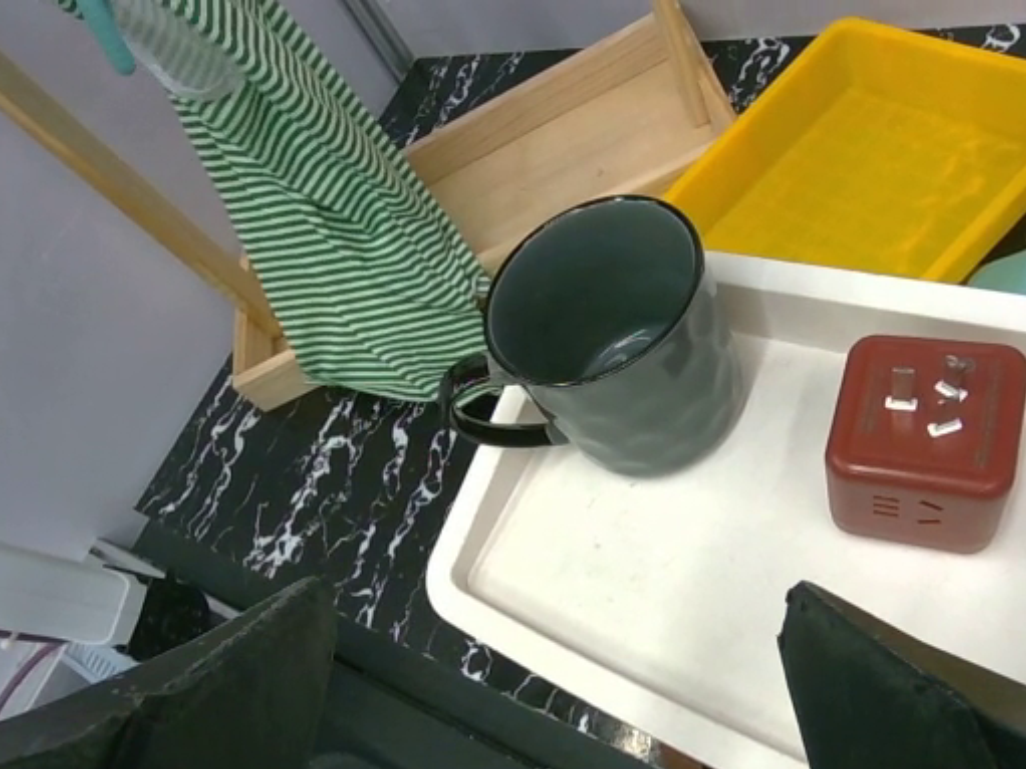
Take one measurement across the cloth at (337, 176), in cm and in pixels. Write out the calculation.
Actual size ≈ 15.6 cm
Edge pixels: (235, 227), (395, 148)
Size in pixels = sqrt((395 - 235)^2 + (227 - 148)^2) = 178 px
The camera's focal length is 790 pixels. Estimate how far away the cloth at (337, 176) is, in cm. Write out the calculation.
Depth = focal length * actual size / size in pixels = 790 * 15.6 / 178 = 69.2 cm
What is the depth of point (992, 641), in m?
0.272
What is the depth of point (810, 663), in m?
0.131
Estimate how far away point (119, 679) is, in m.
0.093
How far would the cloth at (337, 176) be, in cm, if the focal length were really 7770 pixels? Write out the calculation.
Depth = focal length * actual size / size in pixels = 7770 * 15.6 / 178 = 681.0 cm
